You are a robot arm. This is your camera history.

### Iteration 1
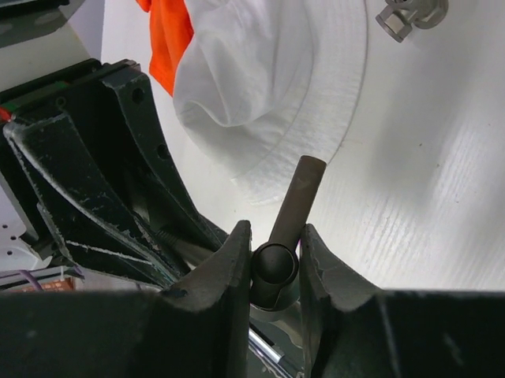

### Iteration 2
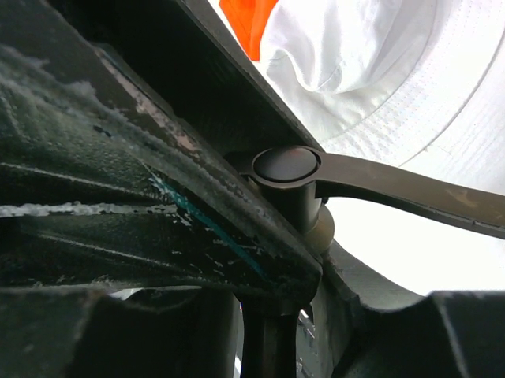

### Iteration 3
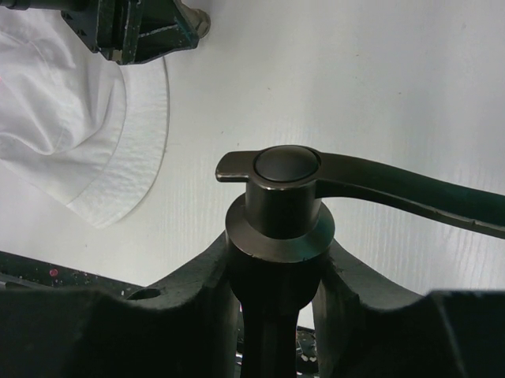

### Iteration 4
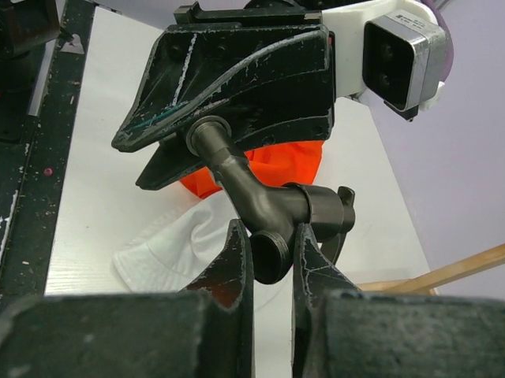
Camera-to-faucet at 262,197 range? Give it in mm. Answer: 152
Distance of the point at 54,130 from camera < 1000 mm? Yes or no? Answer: Yes
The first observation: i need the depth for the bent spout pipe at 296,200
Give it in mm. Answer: 148
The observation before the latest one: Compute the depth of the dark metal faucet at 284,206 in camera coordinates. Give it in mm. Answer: 77
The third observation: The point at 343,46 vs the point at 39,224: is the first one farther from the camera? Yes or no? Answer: No
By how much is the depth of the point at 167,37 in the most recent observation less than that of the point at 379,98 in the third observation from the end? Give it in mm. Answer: 82
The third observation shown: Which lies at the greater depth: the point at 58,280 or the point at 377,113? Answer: point at 58,280
